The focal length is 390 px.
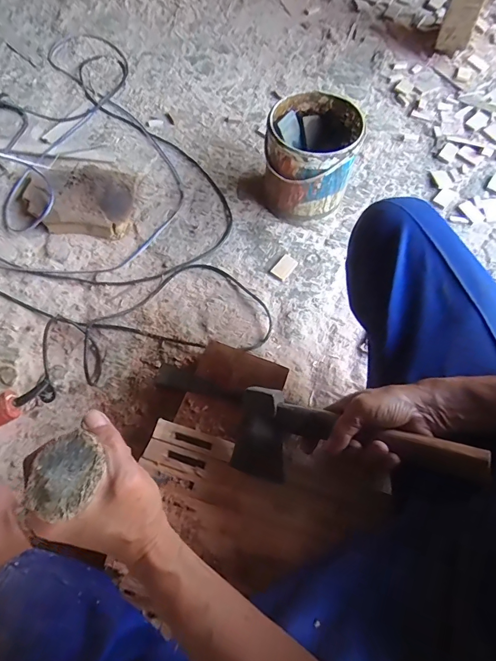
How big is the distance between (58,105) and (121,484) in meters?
1.077

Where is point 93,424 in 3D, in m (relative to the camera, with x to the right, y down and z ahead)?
(-0.120, 0.073, 0.299)

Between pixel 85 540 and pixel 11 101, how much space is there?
112.7cm

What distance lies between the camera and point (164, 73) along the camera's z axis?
105.9 cm

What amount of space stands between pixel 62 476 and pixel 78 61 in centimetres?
119.0

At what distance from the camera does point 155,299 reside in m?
0.796

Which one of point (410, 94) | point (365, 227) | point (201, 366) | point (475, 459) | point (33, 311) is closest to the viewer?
point (475, 459)

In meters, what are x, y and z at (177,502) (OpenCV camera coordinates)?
(-0.094, 0.230, 0.517)

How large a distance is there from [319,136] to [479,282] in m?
0.521

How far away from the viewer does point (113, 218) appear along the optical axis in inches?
32.92

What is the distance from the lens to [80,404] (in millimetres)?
705

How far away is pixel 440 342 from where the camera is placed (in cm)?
46.0

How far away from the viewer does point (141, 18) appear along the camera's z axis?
3.718 feet

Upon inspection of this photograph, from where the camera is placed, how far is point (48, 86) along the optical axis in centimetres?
101.6

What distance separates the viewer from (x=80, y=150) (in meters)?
0.931

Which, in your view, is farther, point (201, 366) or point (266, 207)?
point (266, 207)

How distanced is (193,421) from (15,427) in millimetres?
328

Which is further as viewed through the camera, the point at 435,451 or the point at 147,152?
the point at 147,152

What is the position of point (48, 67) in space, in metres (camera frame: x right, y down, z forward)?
(-0.538, -0.706, 1.044)

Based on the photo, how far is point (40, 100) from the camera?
999mm

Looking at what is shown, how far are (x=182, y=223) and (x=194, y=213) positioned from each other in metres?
0.039

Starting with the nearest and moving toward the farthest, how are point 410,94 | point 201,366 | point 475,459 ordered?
point 475,459 → point 201,366 → point 410,94

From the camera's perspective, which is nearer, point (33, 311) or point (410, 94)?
point (33, 311)
